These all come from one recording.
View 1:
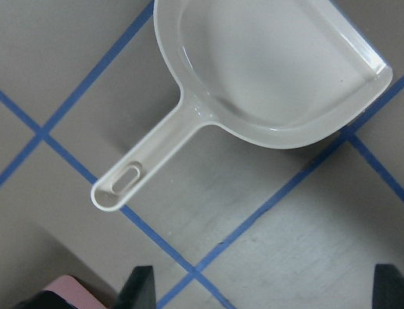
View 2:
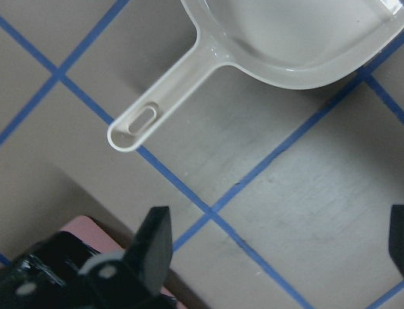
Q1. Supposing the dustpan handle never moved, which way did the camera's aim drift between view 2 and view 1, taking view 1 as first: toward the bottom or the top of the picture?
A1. The bottom.

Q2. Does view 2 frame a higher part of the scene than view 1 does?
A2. No.

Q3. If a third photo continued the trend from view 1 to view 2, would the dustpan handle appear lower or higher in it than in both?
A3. Higher.

